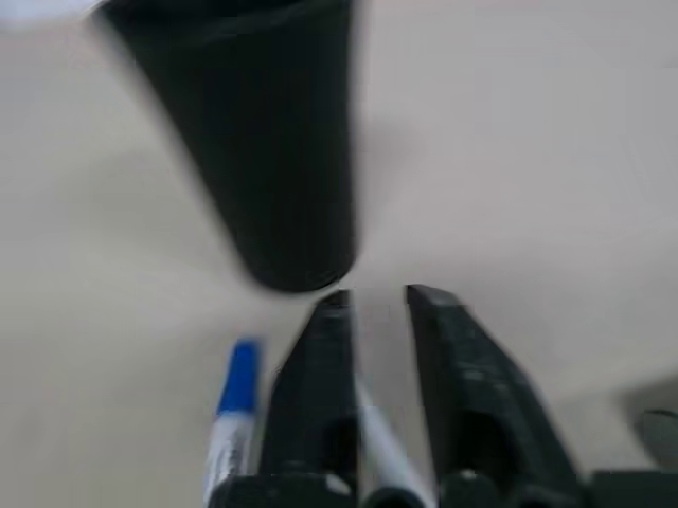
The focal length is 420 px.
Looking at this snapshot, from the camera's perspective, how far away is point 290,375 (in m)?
0.071

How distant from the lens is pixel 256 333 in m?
0.173

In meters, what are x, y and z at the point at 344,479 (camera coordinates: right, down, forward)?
(0.001, 0.031, 0.058)

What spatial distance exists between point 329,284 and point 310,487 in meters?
0.135

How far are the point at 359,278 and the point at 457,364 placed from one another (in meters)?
0.119

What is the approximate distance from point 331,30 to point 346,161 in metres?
0.047

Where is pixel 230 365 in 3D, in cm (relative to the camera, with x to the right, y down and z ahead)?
(-4.3, 4.3, 16.4)

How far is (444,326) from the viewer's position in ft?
0.258

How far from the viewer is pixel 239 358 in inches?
6.50

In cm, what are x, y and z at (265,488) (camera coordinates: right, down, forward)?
(-0.9, 3.0, 5.3)

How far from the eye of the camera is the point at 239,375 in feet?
0.521

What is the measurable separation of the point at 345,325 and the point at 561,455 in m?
0.041

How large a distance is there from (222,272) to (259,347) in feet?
0.157

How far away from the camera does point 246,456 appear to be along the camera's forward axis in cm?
13.7

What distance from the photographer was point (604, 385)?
0.146m

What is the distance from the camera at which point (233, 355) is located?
167mm

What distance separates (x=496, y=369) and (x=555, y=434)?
0.041 ft

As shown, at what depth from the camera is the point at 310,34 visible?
0.108 meters
